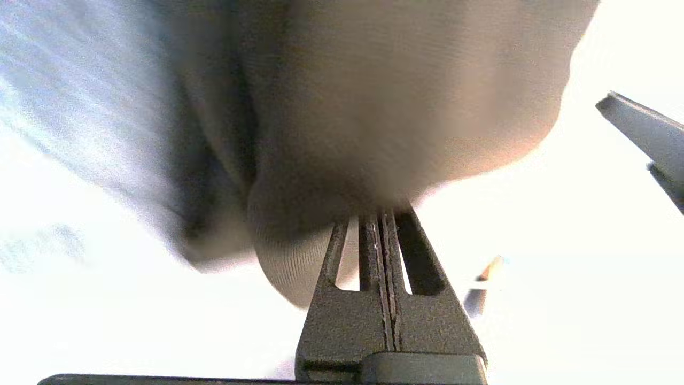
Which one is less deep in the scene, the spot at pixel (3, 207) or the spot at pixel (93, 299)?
the spot at pixel (3, 207)
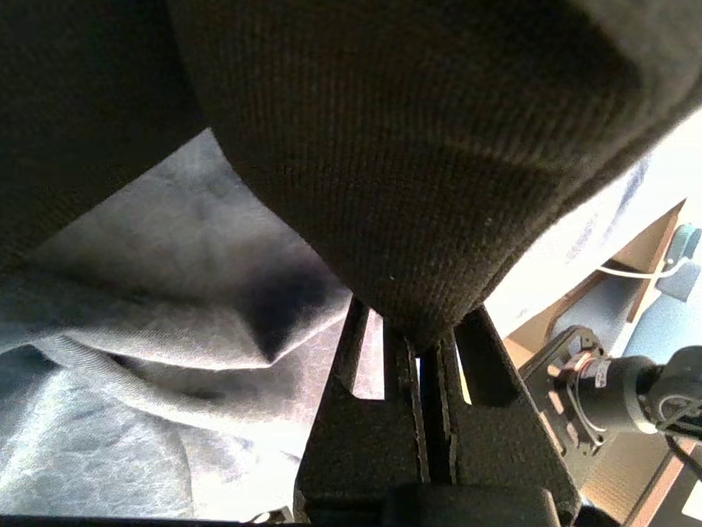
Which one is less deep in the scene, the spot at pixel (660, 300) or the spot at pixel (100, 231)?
the spot at pixel (100, 231)
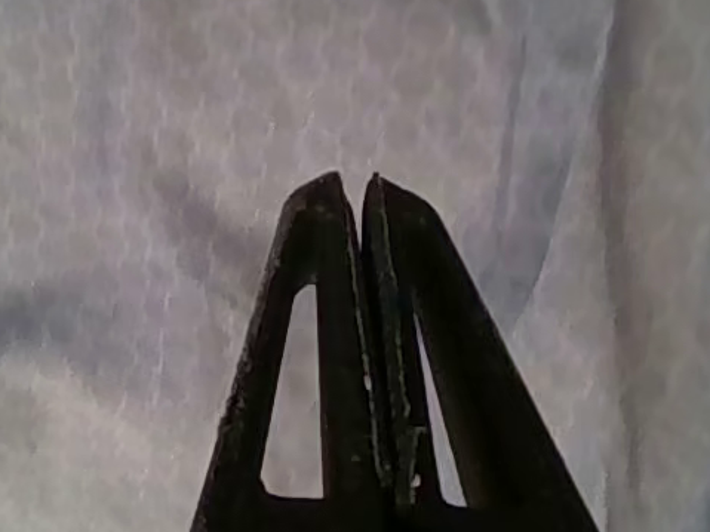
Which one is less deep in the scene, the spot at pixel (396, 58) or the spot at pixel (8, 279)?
the spot at pixel (396, 58)
